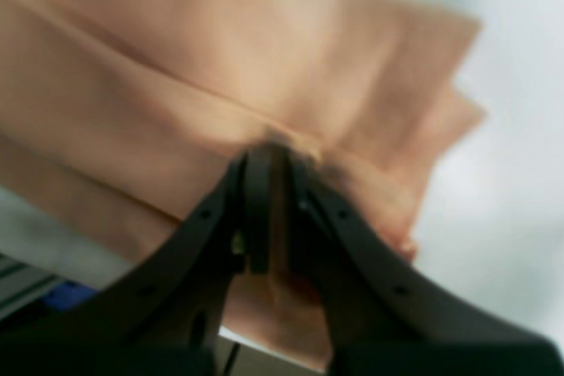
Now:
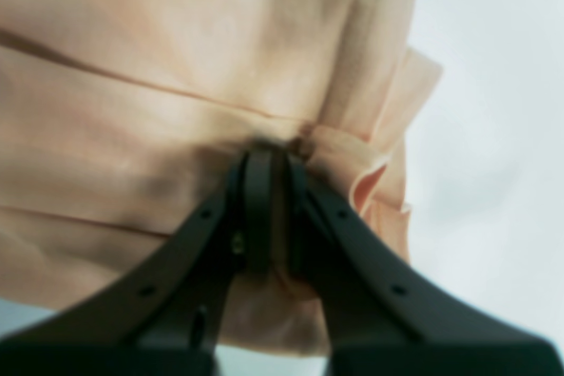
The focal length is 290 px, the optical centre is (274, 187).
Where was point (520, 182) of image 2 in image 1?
out of view
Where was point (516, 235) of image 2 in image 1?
out of view
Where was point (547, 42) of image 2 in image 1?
out of view
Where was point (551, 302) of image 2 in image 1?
out of view
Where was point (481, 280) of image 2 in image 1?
out of view
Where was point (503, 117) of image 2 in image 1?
out of view
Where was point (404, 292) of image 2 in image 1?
on the gripper
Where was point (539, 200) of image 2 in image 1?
out of view
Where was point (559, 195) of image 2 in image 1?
out of view
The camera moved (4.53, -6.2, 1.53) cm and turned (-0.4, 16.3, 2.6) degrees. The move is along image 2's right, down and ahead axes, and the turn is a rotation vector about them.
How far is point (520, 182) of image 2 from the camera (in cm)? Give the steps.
In image 1: out of view, so can't triangulate
Depth by eye ≈ 14.5 cm
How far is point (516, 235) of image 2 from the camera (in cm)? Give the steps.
In image 1: out of view, so can't triangulate
Depth by eye ≈ 15.0 cm
